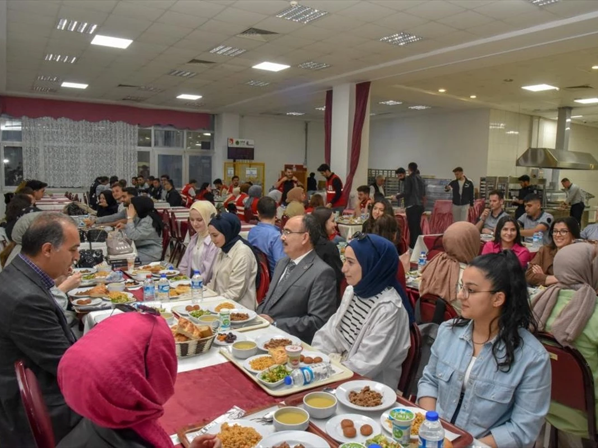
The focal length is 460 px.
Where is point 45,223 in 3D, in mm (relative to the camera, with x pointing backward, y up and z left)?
(-2133, 4, 1167)

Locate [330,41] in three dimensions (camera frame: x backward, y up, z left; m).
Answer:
(-6.99, 2.81, -0.49)

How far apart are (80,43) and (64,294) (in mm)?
5963

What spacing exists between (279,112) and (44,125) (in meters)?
7.00

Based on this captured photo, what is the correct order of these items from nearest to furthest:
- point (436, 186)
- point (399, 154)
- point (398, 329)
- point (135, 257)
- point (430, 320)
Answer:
point (398, 329) < point (430, 320) < point (135, 257) < point (436, 186) < point (399, 154)

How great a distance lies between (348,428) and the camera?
1550 mm

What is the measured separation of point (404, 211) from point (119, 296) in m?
7.39

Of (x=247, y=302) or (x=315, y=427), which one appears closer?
(x=315, y=427)

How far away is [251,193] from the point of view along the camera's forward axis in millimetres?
8732

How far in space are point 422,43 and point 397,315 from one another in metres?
5.94

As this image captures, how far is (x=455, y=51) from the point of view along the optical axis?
23.5 feet

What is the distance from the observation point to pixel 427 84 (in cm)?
1031

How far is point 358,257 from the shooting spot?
228 cm

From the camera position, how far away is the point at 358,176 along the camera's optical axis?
33.3ft

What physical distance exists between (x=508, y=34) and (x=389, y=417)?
21.1 feet

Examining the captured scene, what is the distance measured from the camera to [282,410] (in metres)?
1.63

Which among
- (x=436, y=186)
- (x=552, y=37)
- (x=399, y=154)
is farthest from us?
(x=399, y=154)

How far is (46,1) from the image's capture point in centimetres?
566

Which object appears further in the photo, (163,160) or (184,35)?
(163,160)

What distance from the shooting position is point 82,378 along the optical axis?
1067 millimetres

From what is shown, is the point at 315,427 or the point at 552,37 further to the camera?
the point at 552,37

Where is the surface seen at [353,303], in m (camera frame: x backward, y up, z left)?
(-2.38, -0.42, -0.29)

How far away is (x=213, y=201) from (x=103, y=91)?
4432mm
